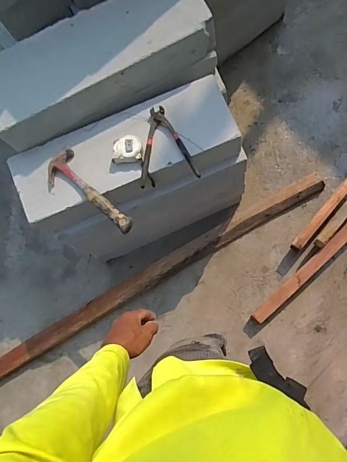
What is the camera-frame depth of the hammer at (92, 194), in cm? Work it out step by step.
Edges: (57, 154), (126, 234)
True size across the line of sight: about 27.2 cm
Size in pixels = sqrt((126 - 57)^2 + (234 - 154)^2) = 106 px
Focal length: about 350 px
Depth = focal length * true size / size in pixels = 350 * 27.2 / 106 = 89.8 cm
